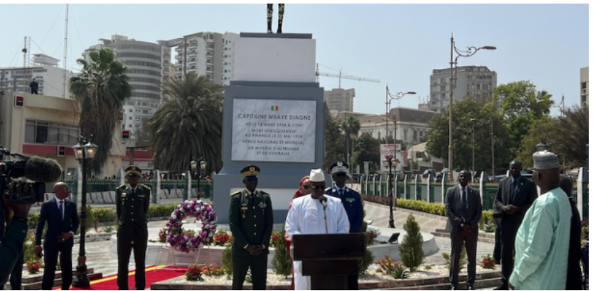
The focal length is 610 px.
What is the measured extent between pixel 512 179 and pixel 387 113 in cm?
4588

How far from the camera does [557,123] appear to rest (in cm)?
4416

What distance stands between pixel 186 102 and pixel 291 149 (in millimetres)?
29306

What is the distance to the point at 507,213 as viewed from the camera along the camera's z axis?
31.3 feet

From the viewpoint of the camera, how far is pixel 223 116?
53.5 ft

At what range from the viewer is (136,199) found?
9438 millimetres

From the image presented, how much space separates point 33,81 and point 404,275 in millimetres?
40289

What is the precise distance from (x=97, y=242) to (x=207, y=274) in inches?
426

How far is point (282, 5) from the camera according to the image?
1684 cm

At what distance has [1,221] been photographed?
518 cm

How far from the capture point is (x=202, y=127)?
43.1 metres

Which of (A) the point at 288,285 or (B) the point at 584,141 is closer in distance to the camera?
(A) the point at 288,285

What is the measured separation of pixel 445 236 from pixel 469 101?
47510 millimetres

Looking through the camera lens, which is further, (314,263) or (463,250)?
(463,250)

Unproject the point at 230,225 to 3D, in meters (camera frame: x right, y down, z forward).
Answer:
(-0.86, 1.05, 8.07)

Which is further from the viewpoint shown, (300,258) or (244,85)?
(244,85)

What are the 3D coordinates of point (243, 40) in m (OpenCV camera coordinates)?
(-1.40, -2.79, 16.23)

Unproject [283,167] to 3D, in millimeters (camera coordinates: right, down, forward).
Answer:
(-344, 586, 16062)

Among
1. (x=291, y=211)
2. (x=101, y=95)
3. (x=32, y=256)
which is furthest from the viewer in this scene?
(x=101, y=95)

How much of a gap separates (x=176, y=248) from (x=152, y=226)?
1308 cm

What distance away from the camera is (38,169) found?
16.5ft

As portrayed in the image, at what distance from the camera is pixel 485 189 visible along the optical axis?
2534 cm

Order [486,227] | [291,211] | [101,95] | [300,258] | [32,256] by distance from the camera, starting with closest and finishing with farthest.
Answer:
[300,258]
[291,211]
[32,256]
[486,227]
[101,95]
